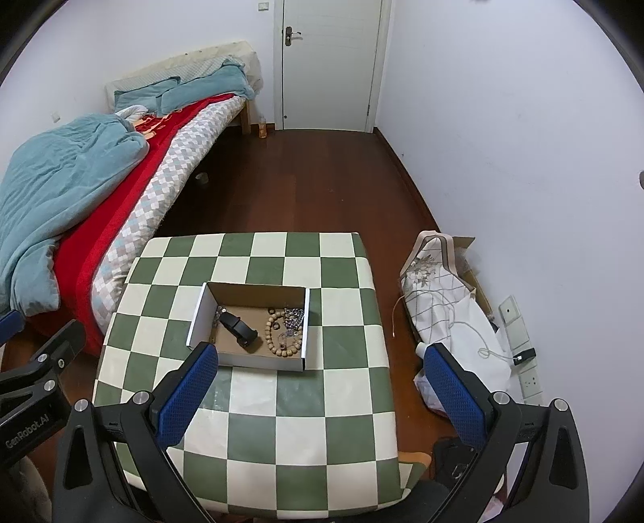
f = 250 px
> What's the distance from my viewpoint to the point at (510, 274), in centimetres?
67.6 cm
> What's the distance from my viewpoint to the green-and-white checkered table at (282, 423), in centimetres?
33.2 cm
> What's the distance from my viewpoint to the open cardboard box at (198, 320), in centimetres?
36.5 cm
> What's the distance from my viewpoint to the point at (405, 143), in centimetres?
149.5 cm
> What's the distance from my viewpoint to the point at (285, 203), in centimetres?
136.1 cm
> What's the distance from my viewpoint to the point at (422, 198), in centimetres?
135.6 cm
